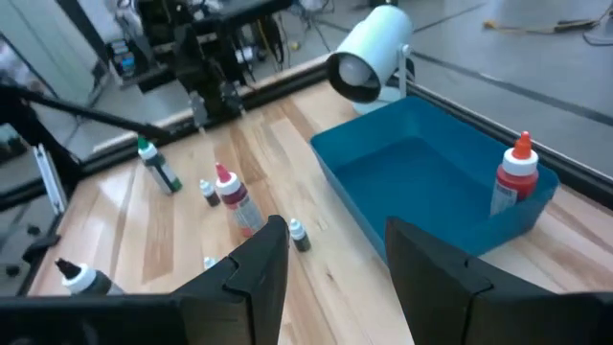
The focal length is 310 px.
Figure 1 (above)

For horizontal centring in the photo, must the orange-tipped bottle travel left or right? left
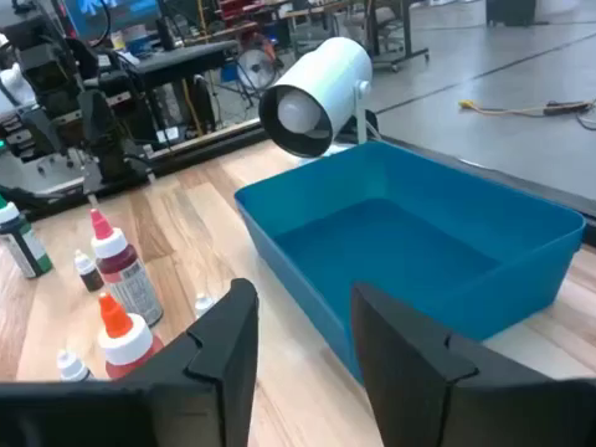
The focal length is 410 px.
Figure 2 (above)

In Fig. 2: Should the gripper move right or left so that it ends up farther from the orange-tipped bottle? right
